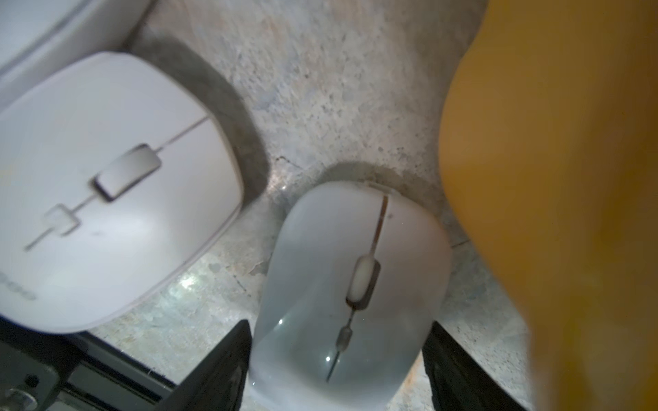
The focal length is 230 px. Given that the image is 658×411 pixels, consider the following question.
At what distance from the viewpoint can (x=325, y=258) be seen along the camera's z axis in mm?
70

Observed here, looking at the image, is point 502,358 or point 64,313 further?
point 502,358

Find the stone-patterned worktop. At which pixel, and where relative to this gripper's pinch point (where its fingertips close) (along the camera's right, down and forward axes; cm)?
[320, 89], offset (-0.4, -8.4, -2.3)

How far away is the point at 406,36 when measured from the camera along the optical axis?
6.7cm

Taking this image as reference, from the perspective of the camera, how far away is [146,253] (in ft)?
0.233

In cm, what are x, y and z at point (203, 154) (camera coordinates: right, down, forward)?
(-4.0, -1.4, 7.1)

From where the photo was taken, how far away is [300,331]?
0.072 metres

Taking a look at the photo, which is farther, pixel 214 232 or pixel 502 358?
pixel 502 358

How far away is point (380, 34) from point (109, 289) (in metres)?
0.108

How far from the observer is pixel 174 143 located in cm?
6.8

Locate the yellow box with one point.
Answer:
(551, 177)

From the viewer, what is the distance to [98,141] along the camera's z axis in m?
0.062

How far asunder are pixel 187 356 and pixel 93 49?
0.407ft

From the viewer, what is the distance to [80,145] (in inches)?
2.41

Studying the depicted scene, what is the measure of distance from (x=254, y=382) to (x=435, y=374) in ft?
0.216

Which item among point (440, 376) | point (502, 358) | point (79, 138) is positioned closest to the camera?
point (79, 138)

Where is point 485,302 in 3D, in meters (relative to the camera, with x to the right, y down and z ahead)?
(0.064, 0.038, 0.096)

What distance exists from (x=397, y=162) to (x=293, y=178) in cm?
3.6

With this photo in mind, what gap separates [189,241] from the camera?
0.074m
